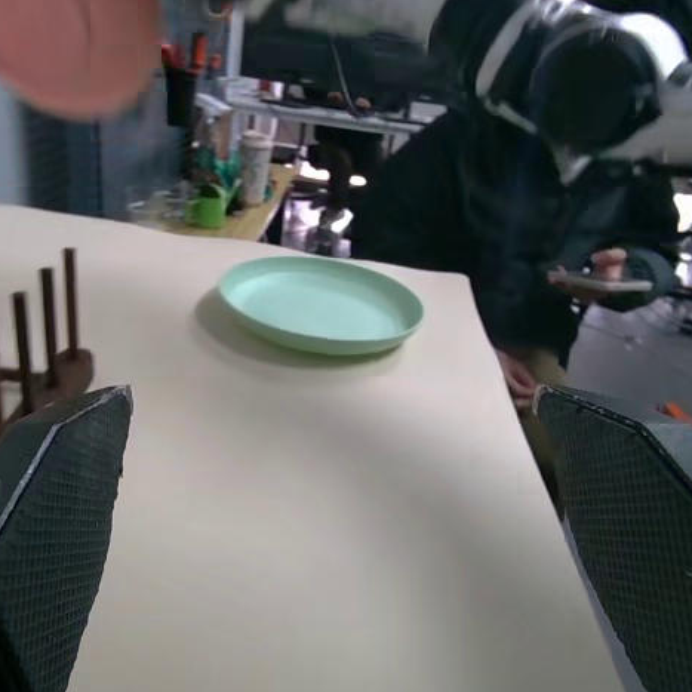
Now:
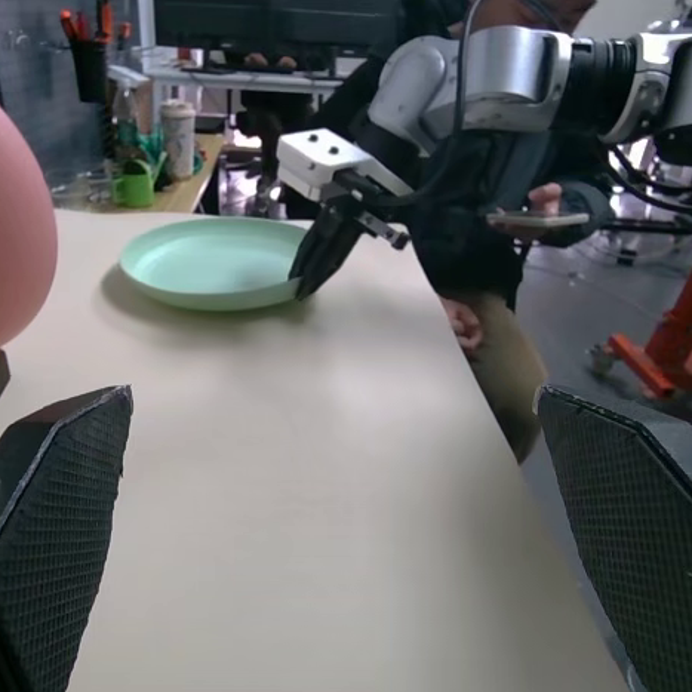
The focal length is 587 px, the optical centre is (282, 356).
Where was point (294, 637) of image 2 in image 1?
[337, 648]
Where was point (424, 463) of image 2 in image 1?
[469, 505]
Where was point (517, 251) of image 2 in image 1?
[575, 309]
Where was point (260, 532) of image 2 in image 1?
[311, 549]
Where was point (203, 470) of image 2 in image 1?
[263, 485]
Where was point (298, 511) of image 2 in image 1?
[348, 535]
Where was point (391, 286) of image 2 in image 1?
[450, 333]
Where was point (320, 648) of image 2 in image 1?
[361, 661]
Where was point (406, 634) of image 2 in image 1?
[441, 661]
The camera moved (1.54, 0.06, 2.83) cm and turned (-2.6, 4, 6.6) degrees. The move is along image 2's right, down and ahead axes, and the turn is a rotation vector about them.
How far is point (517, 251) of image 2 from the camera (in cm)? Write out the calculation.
Same point in image 1: (575, 309)
Lens distortion: small
With the camera's turn undone = (575, 309) rotated by (2.6, -4, -6.6) degrees = (518, 254)
Parallax in y = 254 − 251 = 3 px, too small to triangulate
Estimated depth ≈ 98.7 cm
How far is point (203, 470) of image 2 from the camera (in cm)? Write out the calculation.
Same point in image 1: (263, 485)
Lens distortion: small
With the camera's turn undone = (263, 485) rotated by (2.6, -4, -6.6) degrees = (236, 461)
Parallax in x = 236 − 203 = 33 px
Pixels from centre = 236 − 282 = -46 px
Depth = (focal length × move right − pixels from centre × move ahead) / parallax = (587 × 1.54 − (-46) × 2.83) / 33 = (903.98 − (-130.18)) / 33 = 1034.16 / 33 = 31.3 cm
